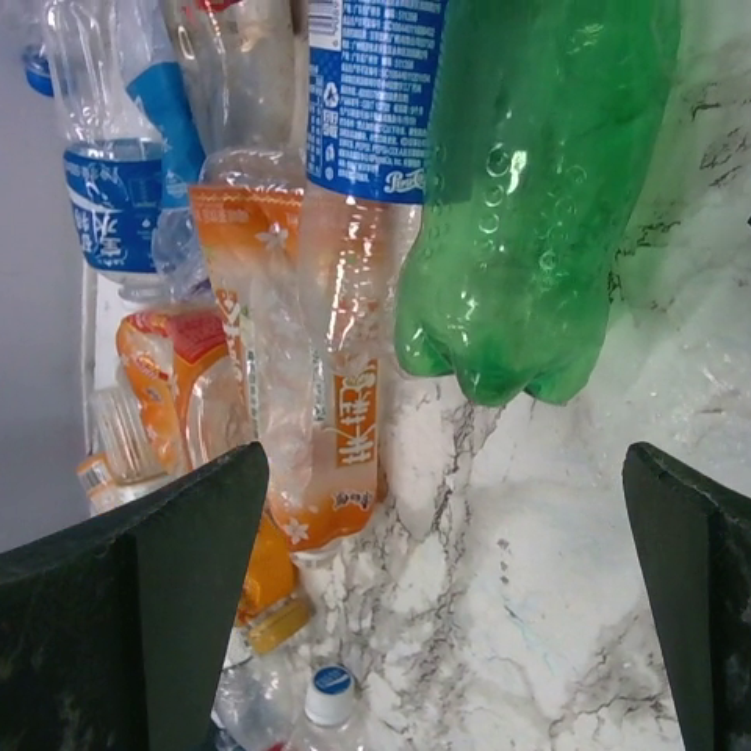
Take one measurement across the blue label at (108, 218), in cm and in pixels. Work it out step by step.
Actual size ≈ 6.6 cm
Opposite edges: (104, 269), (113, 160)
Apparent size = √((113 − 104)² + (269 − 160)²) = 109 px
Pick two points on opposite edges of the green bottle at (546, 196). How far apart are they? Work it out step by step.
Actual size ≈ 5.5 cm
Opposite edges: (427, 175), (631, 211)
Apparent size = √((631 − 427)² + (211 − 175)²) = 207 px
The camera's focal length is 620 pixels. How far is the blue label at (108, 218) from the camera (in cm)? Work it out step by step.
Distance = focal length × actual size ÷ apparent size = 620 × 6.6 ÷ 109 = 37.5 cm
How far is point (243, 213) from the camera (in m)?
0.251
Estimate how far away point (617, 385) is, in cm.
20.9
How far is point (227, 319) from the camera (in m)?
0.279
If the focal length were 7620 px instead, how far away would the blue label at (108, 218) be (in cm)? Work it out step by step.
Distance = focal length × actual size ÷ apparent size = 7620 × 6.6 ÷ 109 = 461.4 cm
